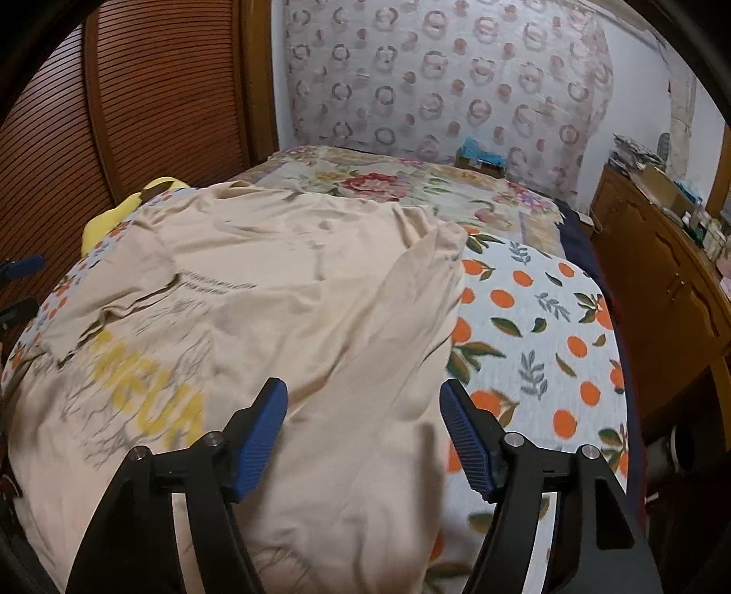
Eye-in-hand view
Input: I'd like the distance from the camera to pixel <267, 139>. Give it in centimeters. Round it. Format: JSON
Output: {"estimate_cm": 169}
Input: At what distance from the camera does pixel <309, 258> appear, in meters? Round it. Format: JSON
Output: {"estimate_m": 0.23}
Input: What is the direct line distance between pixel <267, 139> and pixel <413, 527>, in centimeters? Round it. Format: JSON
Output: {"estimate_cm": 221}
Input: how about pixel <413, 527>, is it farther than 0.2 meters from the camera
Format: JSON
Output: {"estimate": false}
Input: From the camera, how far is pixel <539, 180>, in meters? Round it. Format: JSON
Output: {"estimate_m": 1.47}
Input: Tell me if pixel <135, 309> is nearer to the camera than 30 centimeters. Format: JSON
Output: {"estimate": true}
